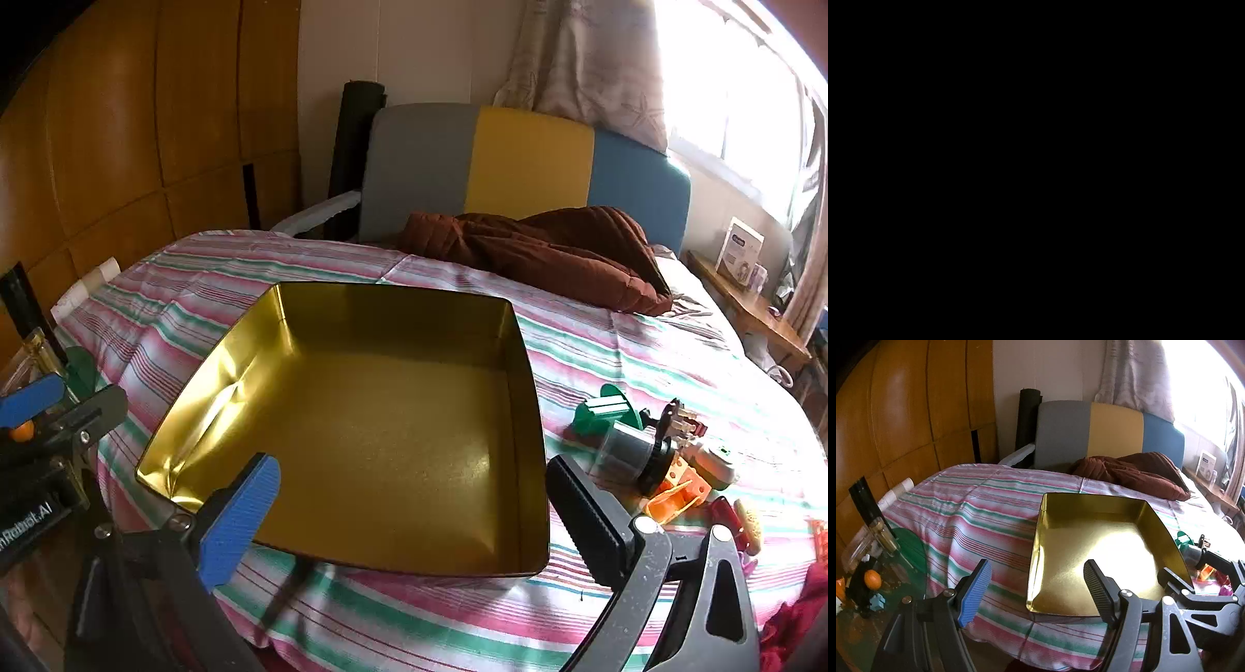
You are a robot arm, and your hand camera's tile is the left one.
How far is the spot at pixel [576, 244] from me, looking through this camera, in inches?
22 inches.

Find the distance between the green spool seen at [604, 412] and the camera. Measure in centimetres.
It's roughly 25 centimetres from the lens.

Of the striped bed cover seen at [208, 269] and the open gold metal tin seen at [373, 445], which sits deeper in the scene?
The striped bed cover.

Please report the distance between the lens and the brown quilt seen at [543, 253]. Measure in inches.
The brown quilt seen at [543, 253] sits about 18 inches away.

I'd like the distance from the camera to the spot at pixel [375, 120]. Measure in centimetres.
Around 88 centimetres.

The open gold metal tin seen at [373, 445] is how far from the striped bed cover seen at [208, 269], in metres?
That's roughly 0.53 metres.

